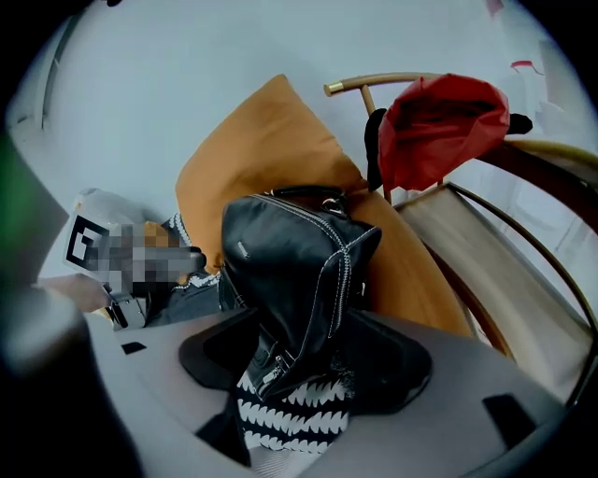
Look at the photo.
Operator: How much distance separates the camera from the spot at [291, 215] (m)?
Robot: 0.143 m
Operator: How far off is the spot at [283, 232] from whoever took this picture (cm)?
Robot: 13.6 cm
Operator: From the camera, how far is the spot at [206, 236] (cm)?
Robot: 33.1 cm
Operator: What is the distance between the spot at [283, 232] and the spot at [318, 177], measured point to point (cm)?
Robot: 15.7 cm
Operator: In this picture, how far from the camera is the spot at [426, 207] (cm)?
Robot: 31.1 cm
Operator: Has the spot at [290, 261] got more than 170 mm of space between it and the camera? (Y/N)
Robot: N
